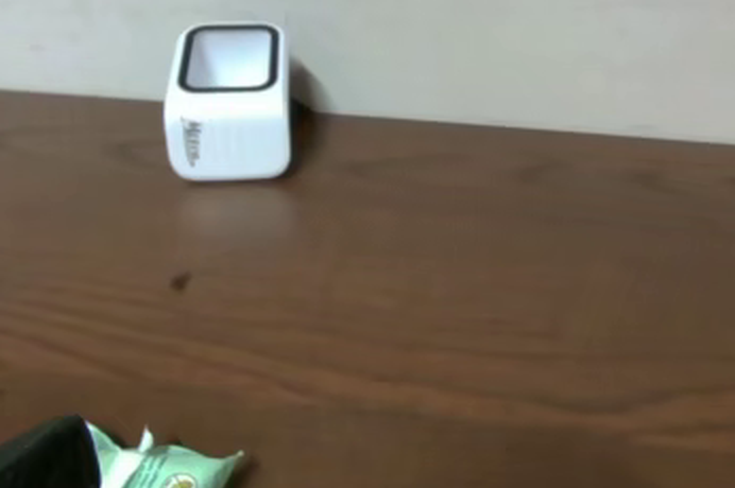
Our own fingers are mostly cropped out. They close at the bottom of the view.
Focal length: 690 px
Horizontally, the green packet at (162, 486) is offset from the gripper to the left.
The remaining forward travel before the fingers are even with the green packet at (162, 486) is 117 millimeters.
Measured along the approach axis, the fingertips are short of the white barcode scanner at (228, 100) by 404 millimeters.
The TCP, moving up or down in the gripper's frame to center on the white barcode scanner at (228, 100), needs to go 56 millimeters down.
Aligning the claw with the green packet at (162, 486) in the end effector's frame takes 100 millimeters left and 125 millimeters down.
